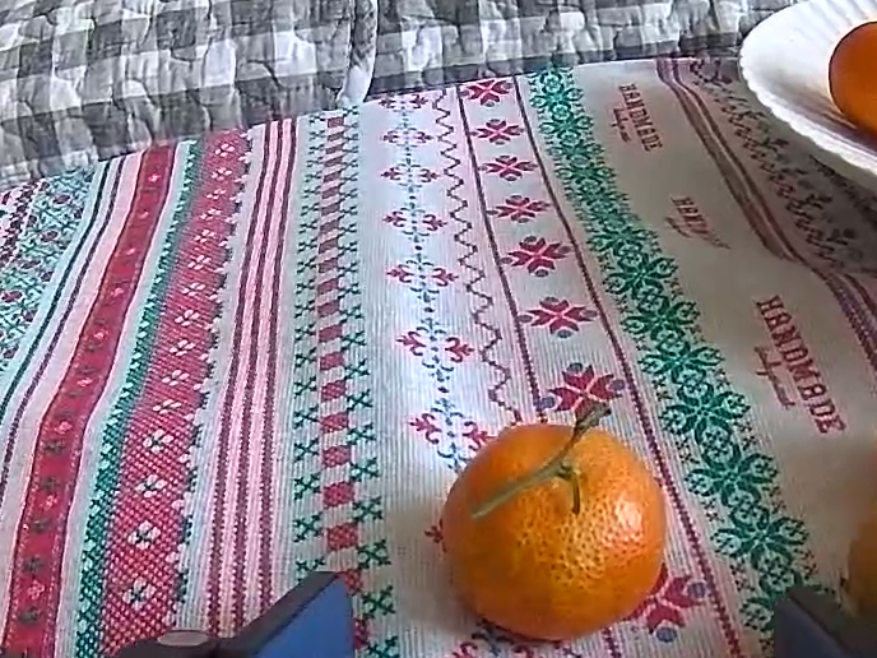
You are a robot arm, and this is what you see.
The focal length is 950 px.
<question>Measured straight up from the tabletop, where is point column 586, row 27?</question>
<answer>It's 0.7 inches up.</answer>
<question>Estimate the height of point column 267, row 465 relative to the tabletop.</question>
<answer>Its height is 0.0 inches.</answer>
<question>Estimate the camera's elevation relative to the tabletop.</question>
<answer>It's 5.5 inches up.</answer>
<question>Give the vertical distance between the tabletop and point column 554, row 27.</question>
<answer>It's 0.8 inches up.</answer>
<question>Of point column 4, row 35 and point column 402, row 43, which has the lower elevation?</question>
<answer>It's point column 402, row 43.</answer>
